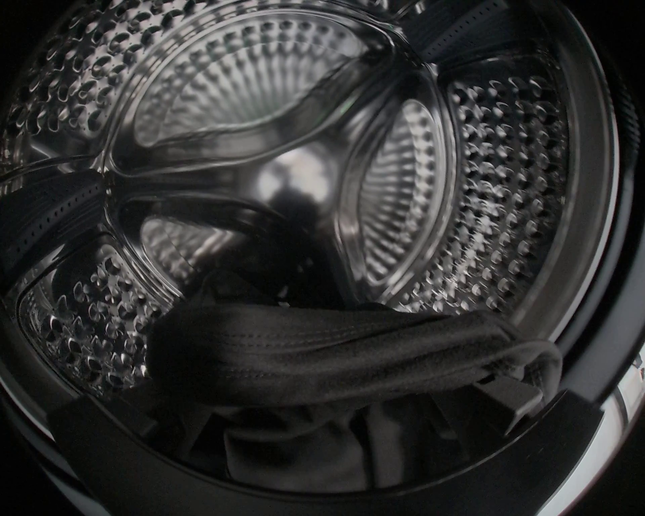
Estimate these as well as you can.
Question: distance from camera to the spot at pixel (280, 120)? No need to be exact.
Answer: 0.14 m

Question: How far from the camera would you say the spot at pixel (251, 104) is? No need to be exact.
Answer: 0.12 m

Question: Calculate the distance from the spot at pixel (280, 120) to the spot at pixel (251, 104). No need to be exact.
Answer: 0.03 m

